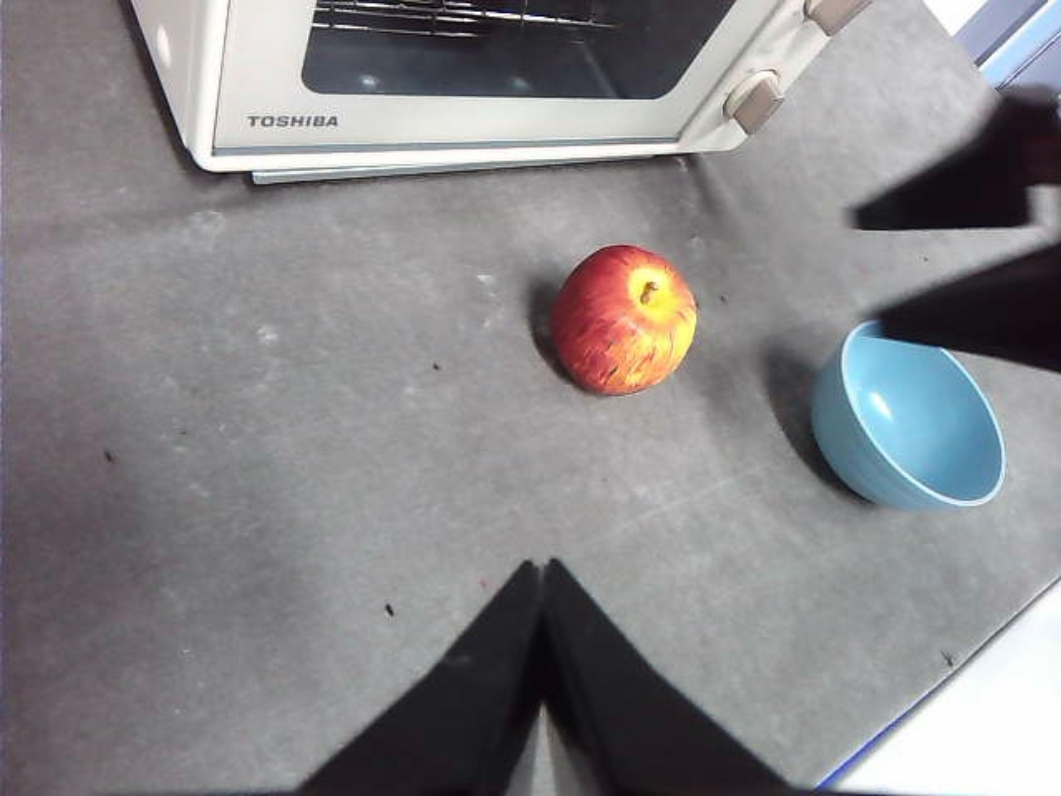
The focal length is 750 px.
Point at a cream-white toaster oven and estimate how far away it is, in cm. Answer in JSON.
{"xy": [285, 90], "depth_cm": 32.8}
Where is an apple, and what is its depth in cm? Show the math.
Pixel: (624, 310)
Opposite edges: (590, 388), (656, 256)
Apparent span = √((656 - 590)² + (388 - 256)²) = 148 px
True span ≈ 7.6 cm
Depth = focal length · true span / apparent span = 750 · 7.6 / 148 = 38.5 cm
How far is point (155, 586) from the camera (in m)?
0.282
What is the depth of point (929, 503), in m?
0.411
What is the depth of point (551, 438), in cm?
39.0
